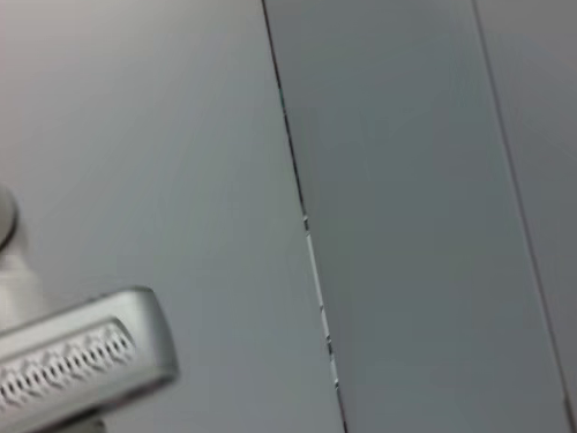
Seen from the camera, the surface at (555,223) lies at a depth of 550 mm.
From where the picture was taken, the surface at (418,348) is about 739 mm away.
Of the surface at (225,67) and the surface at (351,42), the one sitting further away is the surface at (225,67).
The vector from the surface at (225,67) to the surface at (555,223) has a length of 550 mm.
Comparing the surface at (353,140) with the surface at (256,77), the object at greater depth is the surface at (256,77).
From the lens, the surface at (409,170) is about 724 mm away.
